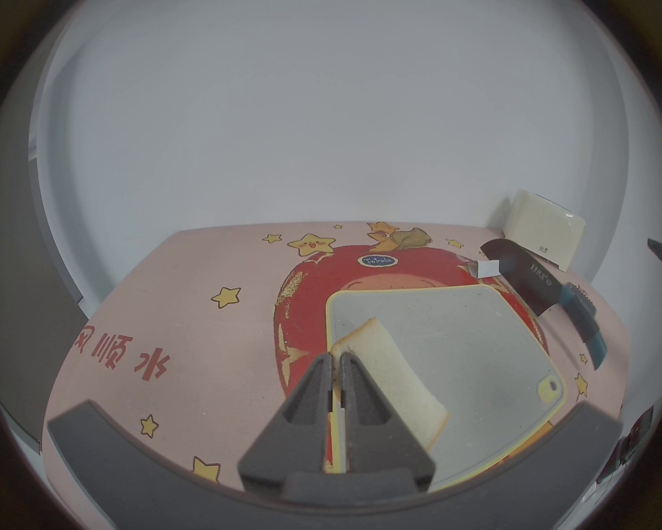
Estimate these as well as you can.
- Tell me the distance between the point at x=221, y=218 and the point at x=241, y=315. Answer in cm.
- Best guess: 26.9 centimetres.
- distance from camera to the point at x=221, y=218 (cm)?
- Approximately 38.9 centimetres.
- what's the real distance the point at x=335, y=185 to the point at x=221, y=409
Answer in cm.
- Roughly 43.1 centimetres.
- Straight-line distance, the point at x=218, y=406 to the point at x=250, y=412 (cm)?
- roughly 3.4 centimetres
